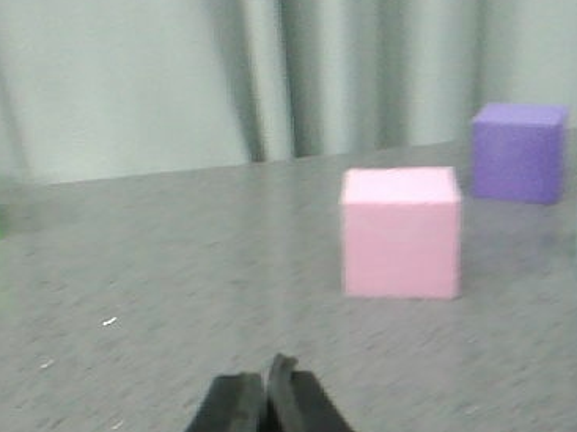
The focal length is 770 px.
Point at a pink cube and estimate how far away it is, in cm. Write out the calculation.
Position in the image: (398, 212)
Edge pixels: (400, 168), (400, 296)
Apparent span = 296 - 168 = 128 px
Real span ≈ 7.6 cm
Distance = focal length · real span / apparent span = 770 · 7.6 / 128 = 45.7 cm
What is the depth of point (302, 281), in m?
0.467
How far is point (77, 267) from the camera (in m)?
0.509
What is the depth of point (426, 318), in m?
0.416
